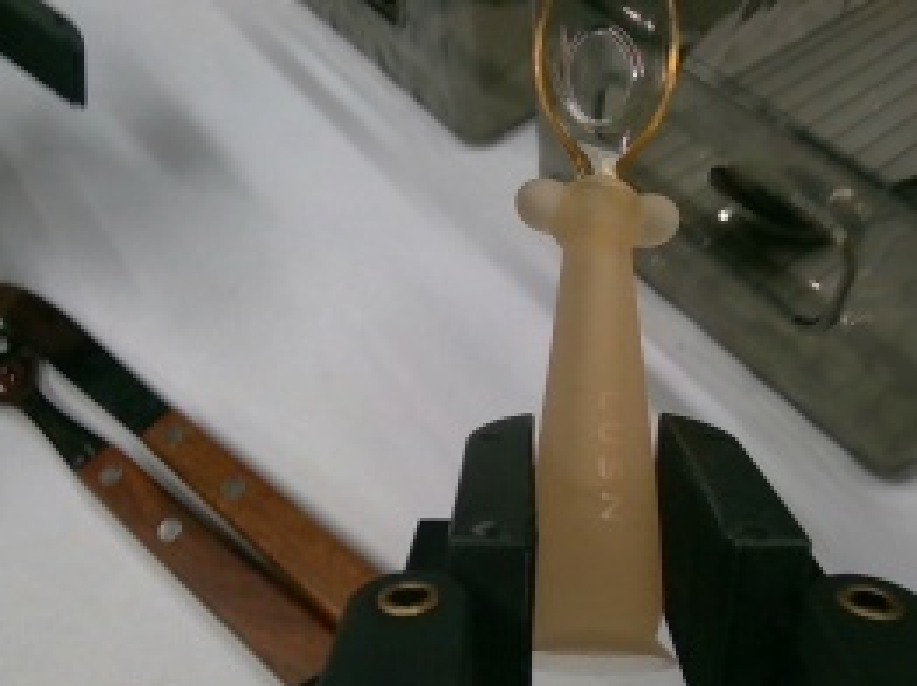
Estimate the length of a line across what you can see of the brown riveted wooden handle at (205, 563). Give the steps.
Actual size ≈ 1.3 cm
Opposite edges: (185, 584), (225, 544)
Size in pixels = √((225 - 185)² + (584 - 544)²) = 57 px
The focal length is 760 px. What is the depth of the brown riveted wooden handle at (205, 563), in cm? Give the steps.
Depth = focal length · actual size / size in pixels = 760 · 1.3 / 57 = 17.3 cm
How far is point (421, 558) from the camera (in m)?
0.080
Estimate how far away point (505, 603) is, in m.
0.069
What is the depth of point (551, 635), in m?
0.077
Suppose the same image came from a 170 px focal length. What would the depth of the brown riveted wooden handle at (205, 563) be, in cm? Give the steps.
Depth = focal length · actual size / size in pixels = 170 · 1.3 / 57 = 3.9 cm
